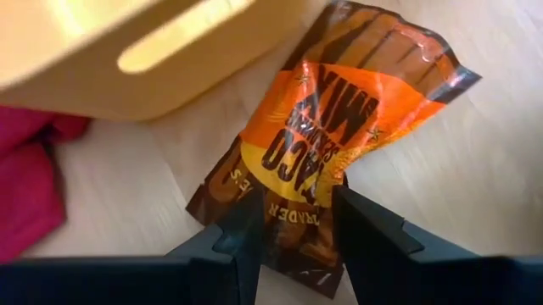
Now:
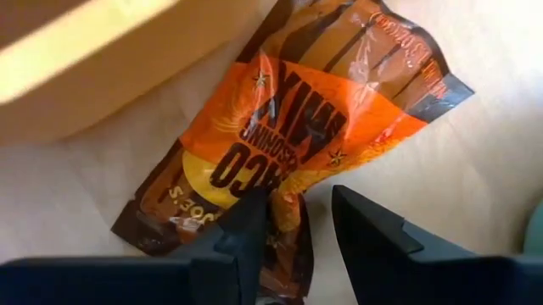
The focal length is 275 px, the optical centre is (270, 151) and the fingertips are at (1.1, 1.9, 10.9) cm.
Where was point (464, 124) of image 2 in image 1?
[489, 107]
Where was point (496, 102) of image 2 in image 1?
[521, 90]
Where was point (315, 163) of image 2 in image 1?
[356, 140]
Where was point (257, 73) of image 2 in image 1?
[300, 75]
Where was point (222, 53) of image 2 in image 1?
[274, 57]
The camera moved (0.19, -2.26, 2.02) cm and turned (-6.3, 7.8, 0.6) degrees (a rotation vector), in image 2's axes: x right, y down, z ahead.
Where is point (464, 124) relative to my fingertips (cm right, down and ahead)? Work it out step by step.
Same point in image 1: (489, 107)
Lens distortion: small
With the camera's turn undone = (489, 107) rotated by (6.3, -7.8, -0.6) degrees = (437, 79)
Shift in y = 79 - 124 = -45 px
Pixels from centre = 79 - 151 = -72 px
Depth = (focal length * move down - pixels from centre * move ahead) / shift = (275 * (-2.26) - (-72) * 2.02) / (-45) = (-621.5 - (-145.44)) / (-45) = -476.06 / (-45) = 10.6 cm
Right of the camera = (x - centre x) * depth / focal length = (464 - 270) * 10.6 / 275 = 7.5 cm
Down from the camera = (y - centre y) * depth / focal length = (124 - 151) * 10.6 / 275 = -1.0 cm
From the fingertips = (right, down, depth) - fingertips = (7.5, -1.0, 10.6) - (1.1, 1.9, 10.9) = (6.4, -2.9, -0.3) cm
Between the fingers? no
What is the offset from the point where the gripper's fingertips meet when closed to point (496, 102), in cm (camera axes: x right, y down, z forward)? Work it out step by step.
Same point in image 1: (521, 90)
Lens distortion: small
With the camera's turn undone = (521, 90) rotated by (6.3, -7.8, -0.6) degrees = (465, 63)
Shift in y = 63 - 102 = -39 px
Pixels from centre = 63 - 151 = -88 px
Depth = (focal length * move down - pixels from centre * move ahead) / shift = (275 * (-2.26) - (-88) * 2.02) / (-39) = (-621.5 - (-177.76)) / (-39) = -443.74 / (-39) = 11.4 cm
Right of the camera = (x - centre x) * depth / focal length = (496 - 270) * 11.4 / 275 = 9.4 cm
Down from the camera = (y - centre y) * depth / focal length = (102 - 151) * 11.4 / 275 = -2.0 cm
From the fingertips = (right, down, depth) - fingertips = (9.4, -2.0, 11.4) - (1.1, 1.9, 10.9) = (8.3, -3.9, 0.5) cm
Between the fingers? no
